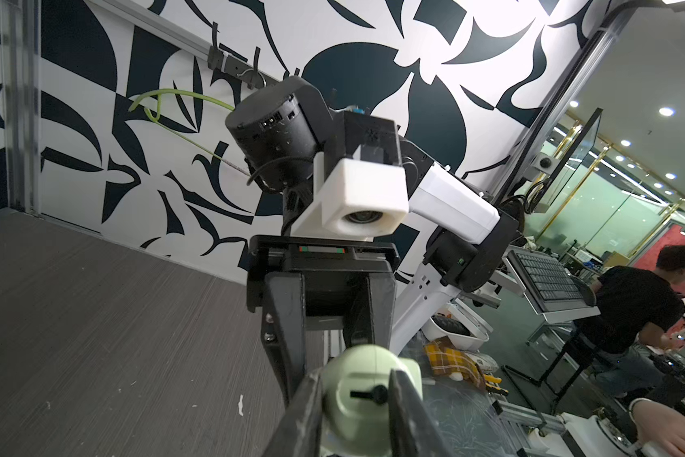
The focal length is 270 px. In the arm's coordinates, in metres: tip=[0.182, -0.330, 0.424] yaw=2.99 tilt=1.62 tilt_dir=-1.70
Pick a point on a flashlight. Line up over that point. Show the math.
Flashlight: pixel (358, 424)
Spot straight below the gripper: (348, 392)
Gap right in the picture ~ 0.005 m
Gap up in the picture ~ -0.006 m
Picture right, in the arm's axes = (cos(yaw), sin(yaw)) = (cos(2.99), sin(2.99)) = (-0.989, 0.151)
Picture up, in the arm's axes = (-sin(yaw), cos(yaw)) = (-0.151, -0.989)
Move = gap right * picture right + gap up * picture up = 0.005 * (-0.989, 0.151) + (-0.006) * (-0.151, -0.989) = (-0.004, 0.007) m
Target = tip + move = (0.182, -0.330) + (-0.004, 0.007) = (0.178, -0.323) m
Distance to move = sqrt((-0.004)**2 + 0.007**2) = 0.008 m
Lined up already (within 0.02 m)? 0.008 < 0.02, so yes
